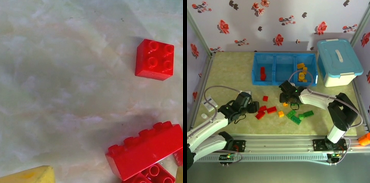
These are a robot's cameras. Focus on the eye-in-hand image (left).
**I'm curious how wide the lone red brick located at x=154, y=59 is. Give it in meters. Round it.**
0.04 meters.

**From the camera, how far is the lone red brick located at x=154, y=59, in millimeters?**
185 millimeters.

